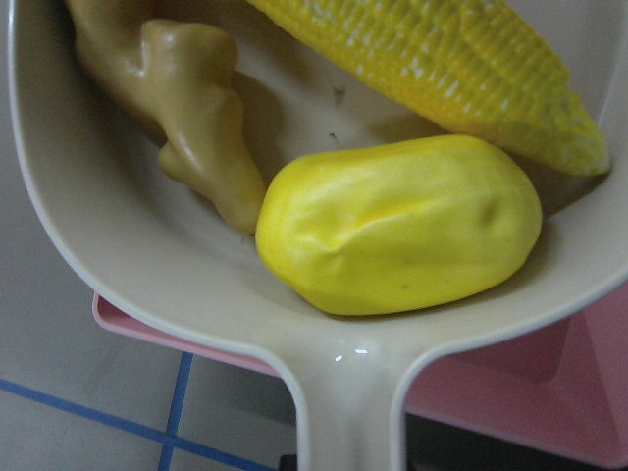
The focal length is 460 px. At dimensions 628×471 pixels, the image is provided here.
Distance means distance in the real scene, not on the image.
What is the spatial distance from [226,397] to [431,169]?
12.46 inches

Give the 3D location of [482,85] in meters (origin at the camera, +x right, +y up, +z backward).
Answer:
(0.050, 0.045, -0.136)

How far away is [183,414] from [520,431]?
27.0 centimetres

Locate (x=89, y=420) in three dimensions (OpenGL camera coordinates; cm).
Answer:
(-20.2, -16.4, -40.9)

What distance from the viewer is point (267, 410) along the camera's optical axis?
0.379m

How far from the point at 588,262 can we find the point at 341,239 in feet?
0.228

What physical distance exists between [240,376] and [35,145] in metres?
0.272

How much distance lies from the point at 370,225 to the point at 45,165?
0.372 ft

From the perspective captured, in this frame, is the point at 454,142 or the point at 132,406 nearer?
the point at 454,142

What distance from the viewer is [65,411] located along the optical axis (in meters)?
0.414

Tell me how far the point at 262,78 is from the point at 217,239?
0.065 metres

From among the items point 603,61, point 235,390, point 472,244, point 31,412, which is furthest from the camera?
point 31,412

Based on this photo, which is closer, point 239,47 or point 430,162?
point 430,162

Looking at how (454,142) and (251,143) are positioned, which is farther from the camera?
(251,143)

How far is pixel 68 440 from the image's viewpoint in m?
0.414

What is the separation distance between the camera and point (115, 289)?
0.450 feet

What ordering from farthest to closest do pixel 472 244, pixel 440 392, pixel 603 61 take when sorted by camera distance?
pixel 440 392 → pixel 603 61 → pixel 472 244

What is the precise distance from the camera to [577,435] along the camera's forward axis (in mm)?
270

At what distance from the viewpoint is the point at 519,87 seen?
0.136 meters

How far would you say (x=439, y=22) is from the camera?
130 mm

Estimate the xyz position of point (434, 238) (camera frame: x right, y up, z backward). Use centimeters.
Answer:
(3.4, 0.0, -12.9)

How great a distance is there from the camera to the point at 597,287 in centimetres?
11.7

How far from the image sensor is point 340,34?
138 millimetres
